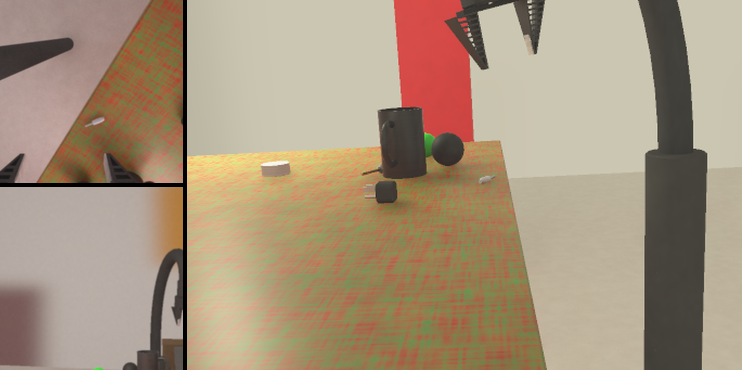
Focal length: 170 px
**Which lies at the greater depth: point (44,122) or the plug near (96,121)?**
point (44,122)

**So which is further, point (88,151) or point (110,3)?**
point (110,3)

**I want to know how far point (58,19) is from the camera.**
112.7 centimeters

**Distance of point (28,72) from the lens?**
128.3 centimeters

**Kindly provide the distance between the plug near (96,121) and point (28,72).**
111.6 centimeters

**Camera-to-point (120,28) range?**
110.9 centimeters

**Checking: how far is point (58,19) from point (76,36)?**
16.9 centimeters

